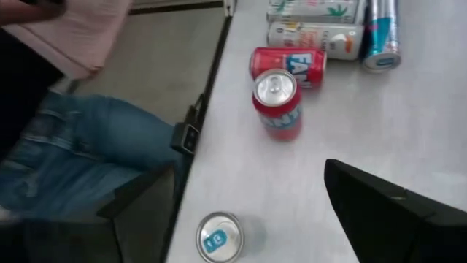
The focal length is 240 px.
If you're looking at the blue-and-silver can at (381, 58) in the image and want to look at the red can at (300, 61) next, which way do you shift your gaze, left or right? left
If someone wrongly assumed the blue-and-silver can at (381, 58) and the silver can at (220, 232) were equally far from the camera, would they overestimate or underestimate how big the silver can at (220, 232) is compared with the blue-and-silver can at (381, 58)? overestimate
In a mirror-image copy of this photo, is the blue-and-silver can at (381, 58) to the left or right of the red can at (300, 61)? left
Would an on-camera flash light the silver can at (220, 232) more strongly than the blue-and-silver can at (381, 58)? yes
